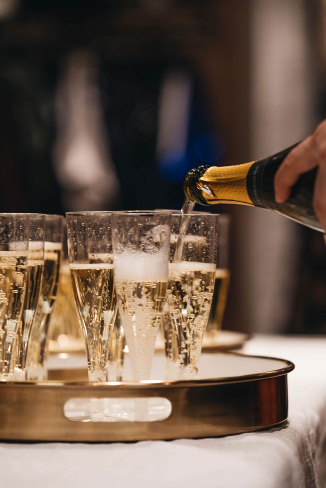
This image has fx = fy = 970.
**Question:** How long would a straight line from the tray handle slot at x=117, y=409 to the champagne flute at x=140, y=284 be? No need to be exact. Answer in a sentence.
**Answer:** The distance from the tray handle slot at x=117, y=409 to the champagne flute at x=140, y=284 is 13 cm.

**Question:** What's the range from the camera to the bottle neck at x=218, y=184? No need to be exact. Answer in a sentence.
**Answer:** The camera sees the bottle neck at x=218, y=184 at a depth of 85 cm.

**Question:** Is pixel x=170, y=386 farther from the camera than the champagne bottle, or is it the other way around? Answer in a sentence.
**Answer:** As for pixel x=170, y=386 and the champagne bottle, the farther away is the champagne bottle.

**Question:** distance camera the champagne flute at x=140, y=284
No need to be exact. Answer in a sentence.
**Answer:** Looking through the camera, the champagne flute at x=140, y=284 is about 76 cm away.

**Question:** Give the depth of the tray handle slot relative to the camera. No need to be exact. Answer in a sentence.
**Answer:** Relative to the camera, the tray handle slot sits at a depth of 82 cm.

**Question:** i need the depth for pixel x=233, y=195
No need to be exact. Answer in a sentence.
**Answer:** The photo places pixel x=233, y=195 at a depth of 84 cm.

